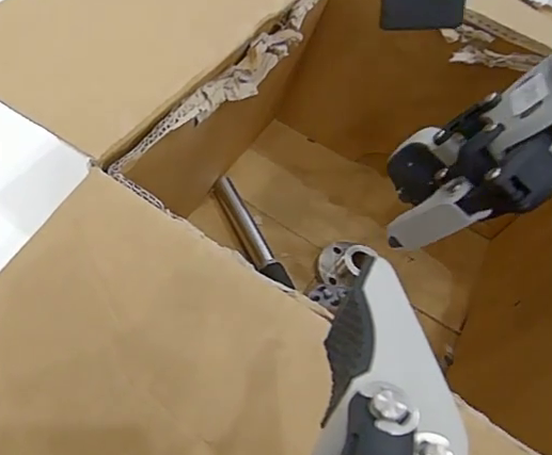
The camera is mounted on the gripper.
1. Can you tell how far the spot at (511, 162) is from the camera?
29.0 centimetres
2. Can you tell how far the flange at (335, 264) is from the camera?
42.1 centimetres
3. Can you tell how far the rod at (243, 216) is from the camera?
42.2 centimetres
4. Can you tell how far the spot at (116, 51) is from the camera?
26.5 centimetres
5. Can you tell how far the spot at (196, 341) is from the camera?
19.3 centimetres
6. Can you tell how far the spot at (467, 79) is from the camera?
44.6 centimetres
